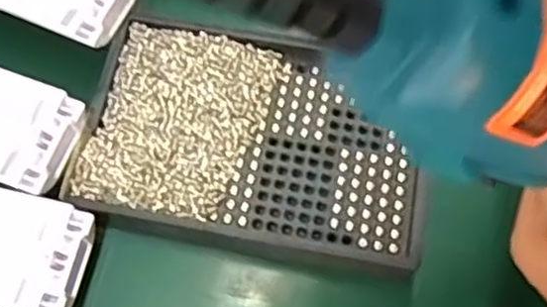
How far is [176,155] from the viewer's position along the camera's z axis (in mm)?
271

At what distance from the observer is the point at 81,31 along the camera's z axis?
276mm

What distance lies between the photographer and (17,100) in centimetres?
27.5

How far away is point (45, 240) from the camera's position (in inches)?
9.99

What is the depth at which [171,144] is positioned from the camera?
0.272 m

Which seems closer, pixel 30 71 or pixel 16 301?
pixel 16 301

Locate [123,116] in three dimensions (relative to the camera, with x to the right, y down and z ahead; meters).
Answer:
(-0.061, -0.015, 0.275)

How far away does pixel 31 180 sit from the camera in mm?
257

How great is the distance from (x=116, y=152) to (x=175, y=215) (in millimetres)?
35

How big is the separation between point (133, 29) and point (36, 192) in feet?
0.268

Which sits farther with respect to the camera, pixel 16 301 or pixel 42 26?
pixel 42 26

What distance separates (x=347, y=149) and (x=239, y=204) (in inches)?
1.97

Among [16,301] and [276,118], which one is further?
[276,118]

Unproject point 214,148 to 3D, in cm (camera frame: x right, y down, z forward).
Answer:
(-2.4, -0.2, 27.6)

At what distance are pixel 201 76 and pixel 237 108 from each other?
20 millimetres

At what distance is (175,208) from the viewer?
266 mm

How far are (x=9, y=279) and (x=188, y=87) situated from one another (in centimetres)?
10.1

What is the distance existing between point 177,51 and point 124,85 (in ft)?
0.087

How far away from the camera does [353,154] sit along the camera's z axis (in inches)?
11.05

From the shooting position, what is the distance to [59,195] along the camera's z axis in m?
0.263

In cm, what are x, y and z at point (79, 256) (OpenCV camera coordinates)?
(-7.2, 3.9, 25.5)
